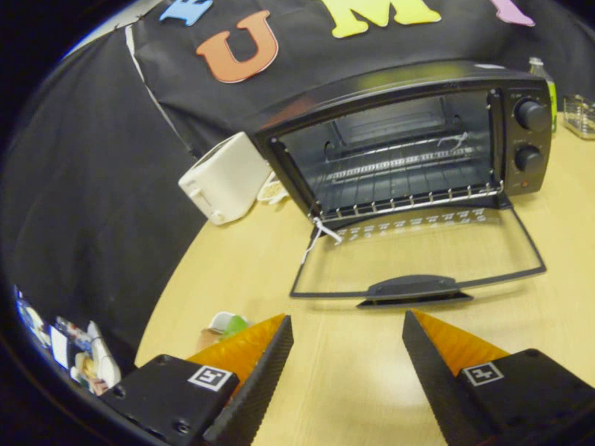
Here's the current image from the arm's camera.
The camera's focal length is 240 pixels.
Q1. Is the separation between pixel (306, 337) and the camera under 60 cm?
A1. yes

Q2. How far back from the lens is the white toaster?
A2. about 47.7 cm

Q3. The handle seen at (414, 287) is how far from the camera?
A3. about 19.2 cm

